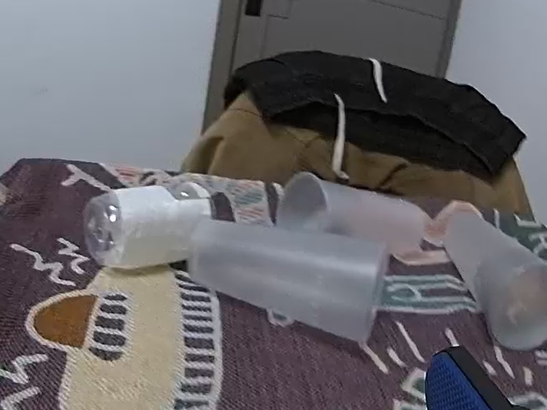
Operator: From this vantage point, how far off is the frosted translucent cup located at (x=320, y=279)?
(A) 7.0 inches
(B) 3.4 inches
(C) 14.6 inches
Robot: (C) 14.6 inches
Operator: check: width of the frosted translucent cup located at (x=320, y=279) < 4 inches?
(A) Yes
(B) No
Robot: (A) Yes
